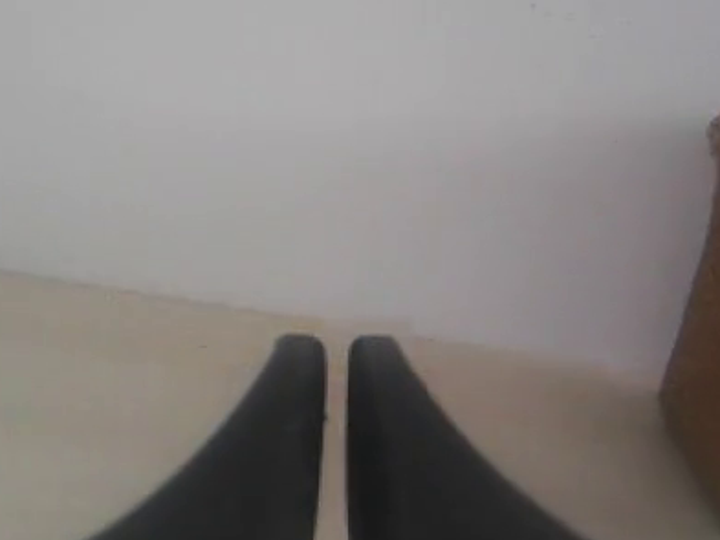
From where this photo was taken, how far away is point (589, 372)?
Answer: approximately 29.3 inches
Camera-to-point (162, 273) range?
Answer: approximately 28.8 inches
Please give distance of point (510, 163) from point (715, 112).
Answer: approximately 6.1 inches
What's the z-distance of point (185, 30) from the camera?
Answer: approximately 25.6 inches
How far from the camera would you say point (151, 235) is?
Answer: approximately 28.2 inches
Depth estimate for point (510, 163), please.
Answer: approximately 27.2 inches
